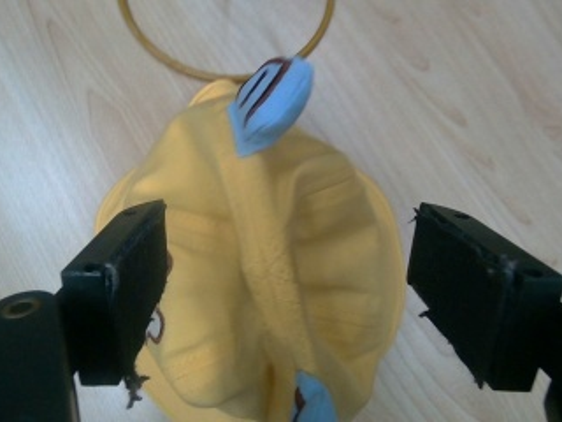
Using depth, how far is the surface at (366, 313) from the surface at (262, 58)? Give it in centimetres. Estimated: 18.8 cm.
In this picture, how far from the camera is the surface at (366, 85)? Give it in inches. Estimated at 11.1 in.
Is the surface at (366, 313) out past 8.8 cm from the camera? yes
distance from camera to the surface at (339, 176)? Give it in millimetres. It's 163 mm away.
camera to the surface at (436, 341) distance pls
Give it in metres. Roughly 0.266 m from the viewpoint.
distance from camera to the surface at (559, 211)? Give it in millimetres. It's 293 mm away.
